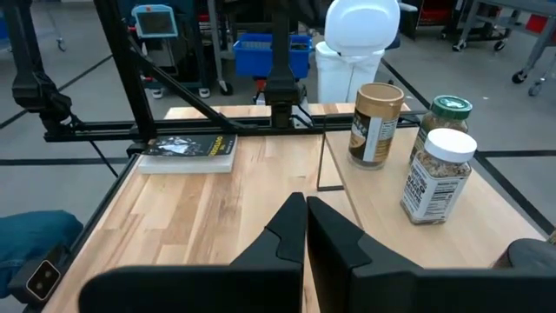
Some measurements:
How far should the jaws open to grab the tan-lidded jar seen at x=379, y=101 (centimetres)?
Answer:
Somewhere near 5.4 cm.
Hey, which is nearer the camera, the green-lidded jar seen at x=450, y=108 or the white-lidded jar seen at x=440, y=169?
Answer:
The white-lidded jar, I think.
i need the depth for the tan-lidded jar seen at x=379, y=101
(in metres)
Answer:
It's 0.352 m away.
